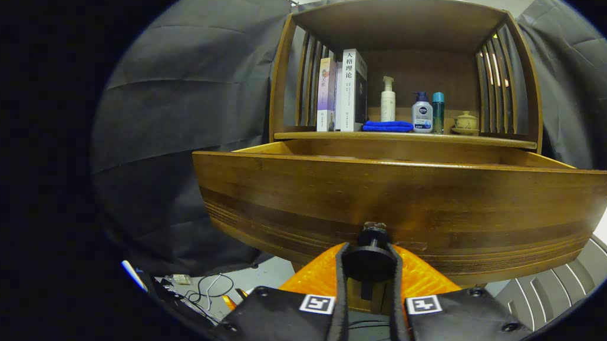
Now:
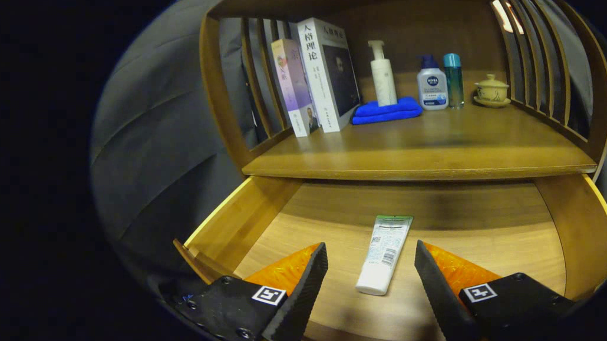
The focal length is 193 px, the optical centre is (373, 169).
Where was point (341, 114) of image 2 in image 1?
[355, 121]
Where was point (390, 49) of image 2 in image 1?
[396, 85]
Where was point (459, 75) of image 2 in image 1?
[442, 109]
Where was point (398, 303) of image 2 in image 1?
hidden
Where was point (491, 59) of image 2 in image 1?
[468, 102]
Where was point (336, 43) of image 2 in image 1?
[361, 73]
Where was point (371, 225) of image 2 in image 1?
hidden
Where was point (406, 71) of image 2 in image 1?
[404, 106]
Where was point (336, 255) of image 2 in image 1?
hidden
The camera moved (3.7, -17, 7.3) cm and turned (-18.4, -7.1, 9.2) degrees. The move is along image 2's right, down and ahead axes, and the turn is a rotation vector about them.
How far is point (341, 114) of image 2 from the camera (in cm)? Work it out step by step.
Same point in image 1: (355, 121)
Lens distortion: too large to triangulate
Depth by eye ≈ 35.1 cm
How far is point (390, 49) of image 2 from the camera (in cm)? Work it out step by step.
Same point in image 1: (396, 85)
Lens distortion: too large to triangulate
Depth by eye ≈ 40.5 cm
